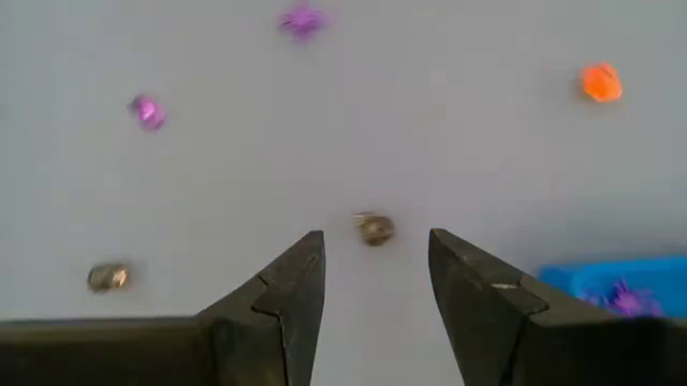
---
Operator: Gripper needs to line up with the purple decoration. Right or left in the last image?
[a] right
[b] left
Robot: b
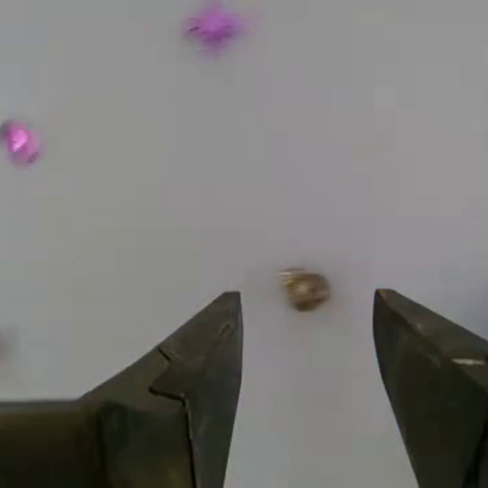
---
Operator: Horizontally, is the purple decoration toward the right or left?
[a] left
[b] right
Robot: a
